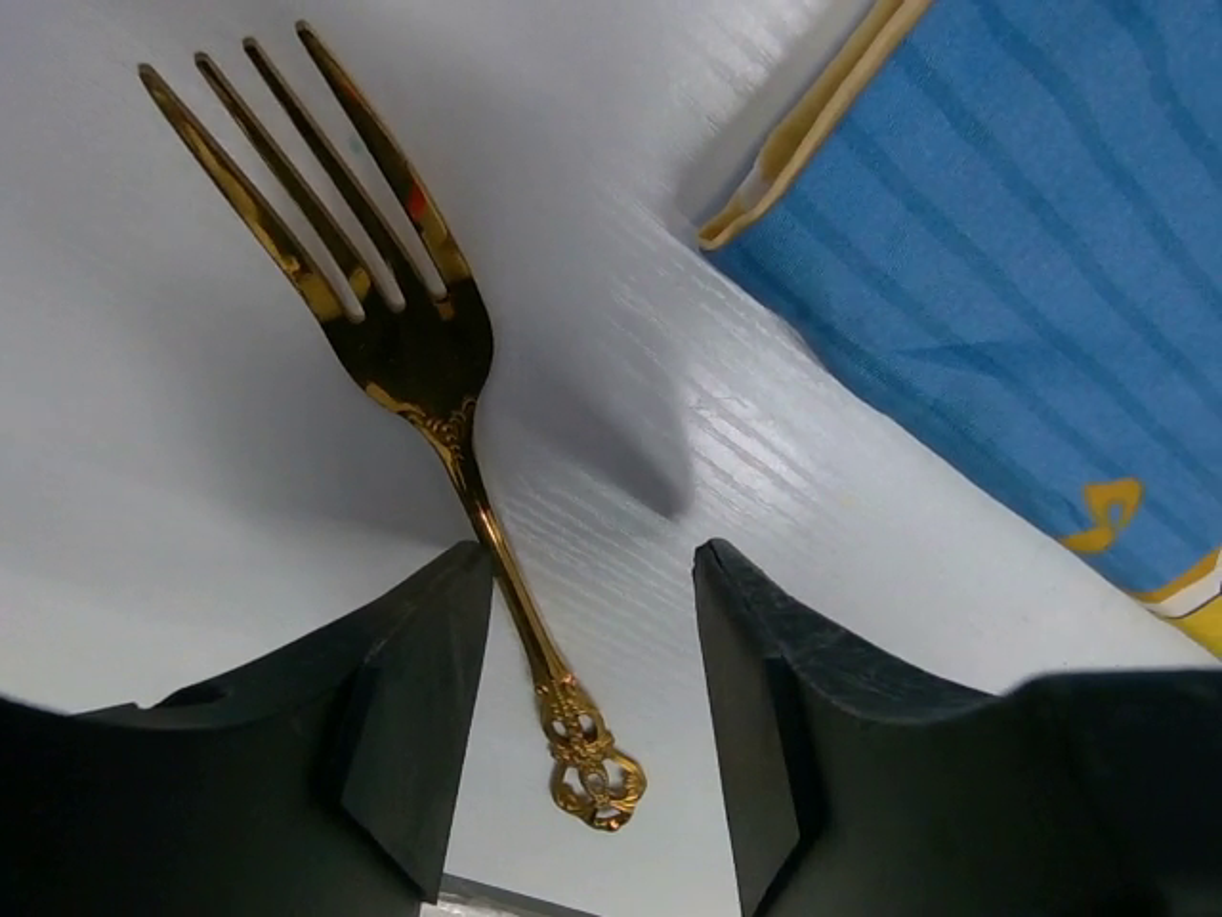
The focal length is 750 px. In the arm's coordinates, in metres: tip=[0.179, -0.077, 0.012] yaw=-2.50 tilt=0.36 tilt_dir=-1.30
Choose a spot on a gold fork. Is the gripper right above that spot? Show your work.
Gold fork: at (422, 358)
Spot straight below the gripper: (583, 533)
Gap right in the picture ≈ -0.027 m
Gap up in the picture ≈ 0.043 m
Picture right, in the arm's axes = (cos(yaw), sin(yaw)) = (cos(-2.50), sin(-2.50)) = (-0.801, -0.598)
Picture up, in the arm's axes = (-sin(yaw), cos(yaw)) = (0.598, -0.801)
Move = gap right × picture right + gap up × picture up = -0.027 × (-0.801, -0.598) + 0.043 × (0.598, -0.801) = (0.047, -0.018) m
Target = tip + move = (0.179, -0.077) + (0.047, -0.018) = (0.226, -0.095) m
Length of the move = √(0.047² + (-0.018)²) = 0.050 m
Lined up (within 0.02 m)? 0.050 ≥ 0.02, so no
